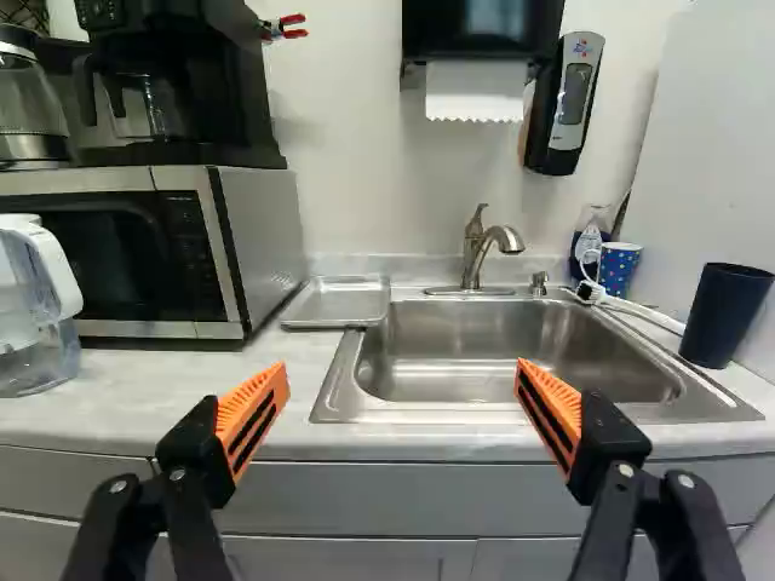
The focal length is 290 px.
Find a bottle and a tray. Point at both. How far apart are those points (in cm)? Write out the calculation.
Bottle: at (590, 230), depth ≈ 79.6 cm
Tray: at (336, 301), depth ≈ 80.5 cm
Difference across the image ≈ 73.2 cm
Depth difference = 80.5 - 79.6 = 0.9 cm
Straight-line distance = √(difference across the image² + depth difference²) = √(73.2² + 0.9²) = 73.2 cm
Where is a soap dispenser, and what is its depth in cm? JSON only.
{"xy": [573, 104], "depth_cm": 67.1}
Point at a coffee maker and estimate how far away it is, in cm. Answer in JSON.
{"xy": [182, 127], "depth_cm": 55.1}
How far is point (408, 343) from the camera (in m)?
0.822
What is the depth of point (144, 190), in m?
0.436
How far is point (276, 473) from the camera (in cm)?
38.2
